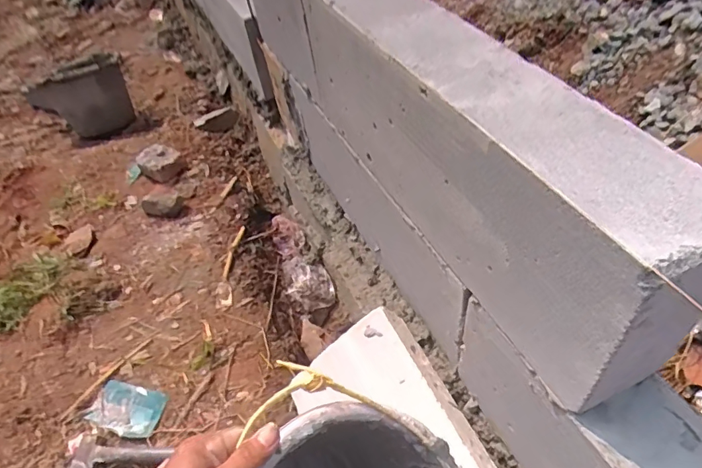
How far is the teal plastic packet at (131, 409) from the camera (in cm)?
76.0
